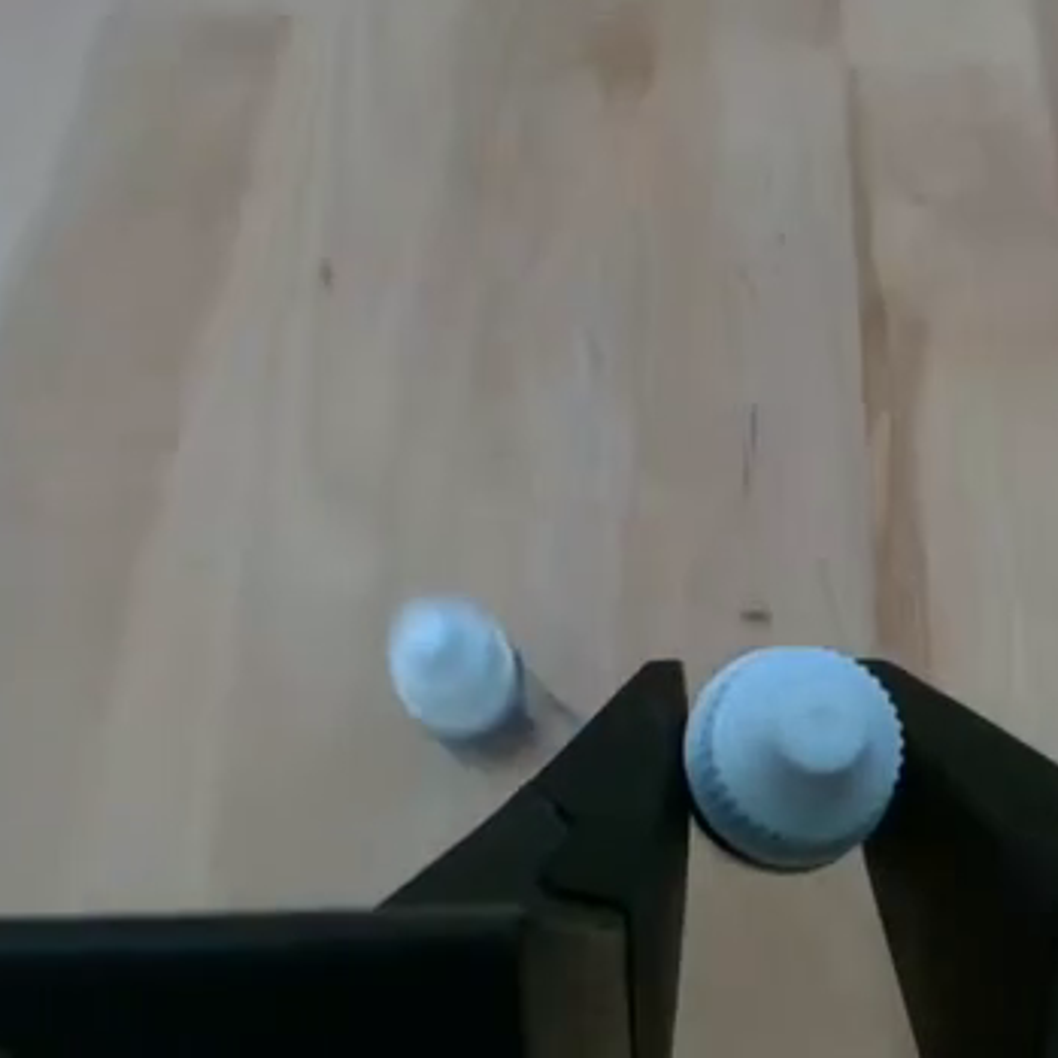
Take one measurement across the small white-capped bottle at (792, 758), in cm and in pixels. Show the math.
Physical span ~ 2.0 cm
Endpoints: (792, 647), (792, 871)
Apparent span = 871 - 647 = 224 px
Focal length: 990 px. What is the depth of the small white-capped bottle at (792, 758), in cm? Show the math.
Distance = focal length * physical span / apparent span = 990 * 2.0 / 224 = 8.8 cm
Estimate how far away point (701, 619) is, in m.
0.181
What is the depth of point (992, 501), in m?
0.190
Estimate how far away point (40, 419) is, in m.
0.200
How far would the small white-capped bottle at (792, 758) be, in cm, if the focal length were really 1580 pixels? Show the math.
Distance = focal length * physical span / apparent span = 1580 * 2.0 / 224 = 14.1 cm
